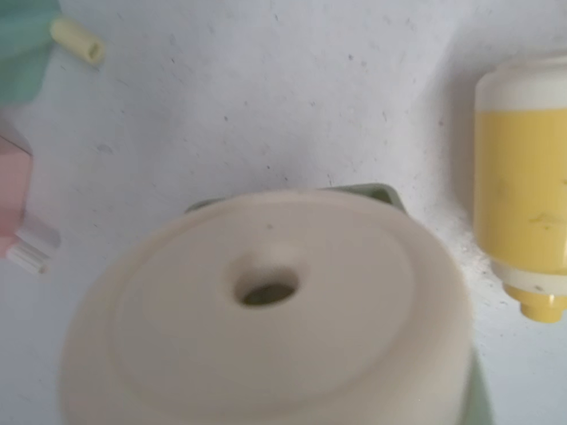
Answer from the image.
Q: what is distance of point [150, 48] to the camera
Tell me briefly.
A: Relative to the camera, point [150, 48] sits at a depth of 181 mm.
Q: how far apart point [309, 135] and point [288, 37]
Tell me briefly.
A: The real-world distance between point [309, 135] and point [288, 37] is approximately 41 mm.
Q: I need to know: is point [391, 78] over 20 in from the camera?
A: nope
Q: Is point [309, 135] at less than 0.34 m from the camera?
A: yep
